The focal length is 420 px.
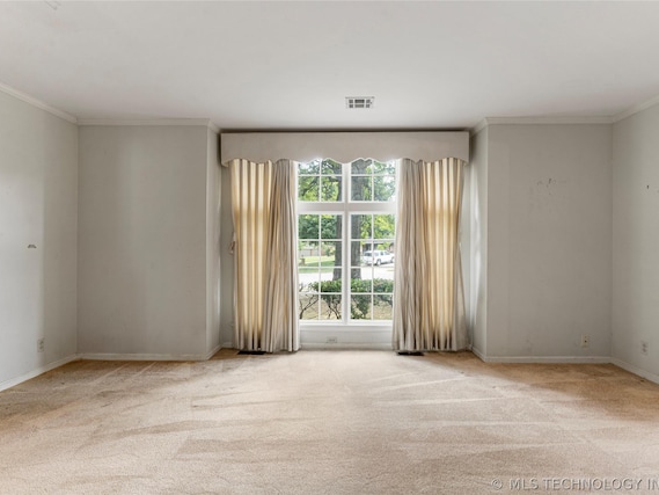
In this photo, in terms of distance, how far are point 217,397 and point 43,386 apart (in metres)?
1.62

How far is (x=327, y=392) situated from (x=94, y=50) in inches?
123

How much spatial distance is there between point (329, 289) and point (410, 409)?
90.1 inches

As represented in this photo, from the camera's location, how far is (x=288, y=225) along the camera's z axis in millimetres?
5012

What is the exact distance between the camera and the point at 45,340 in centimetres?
426

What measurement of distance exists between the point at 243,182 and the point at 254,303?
1.45 meters

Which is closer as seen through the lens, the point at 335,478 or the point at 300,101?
the point at 335,478

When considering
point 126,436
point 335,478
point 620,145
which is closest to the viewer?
point 335,478

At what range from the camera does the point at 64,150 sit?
14.8 ft

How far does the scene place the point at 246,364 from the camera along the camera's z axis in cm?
451

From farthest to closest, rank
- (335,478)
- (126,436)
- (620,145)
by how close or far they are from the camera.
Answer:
1. (620,145)
2. (126,436)
3. (335,478)

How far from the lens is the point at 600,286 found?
173 inches

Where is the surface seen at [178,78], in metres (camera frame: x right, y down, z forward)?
(-1.21, -1.37, 3.45)

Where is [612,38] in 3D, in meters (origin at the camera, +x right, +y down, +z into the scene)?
(1.82, -1.34, 2.65)

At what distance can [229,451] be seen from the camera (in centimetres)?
263

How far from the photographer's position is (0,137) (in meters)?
3.70

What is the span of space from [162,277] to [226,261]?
78 centimetres

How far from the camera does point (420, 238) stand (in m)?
4.93

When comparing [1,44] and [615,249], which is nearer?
[1,44]

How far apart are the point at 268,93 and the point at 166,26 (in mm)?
1233

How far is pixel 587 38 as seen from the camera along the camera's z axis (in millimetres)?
2659

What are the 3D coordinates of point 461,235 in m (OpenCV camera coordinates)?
(1.60, -0.14, 5.05)
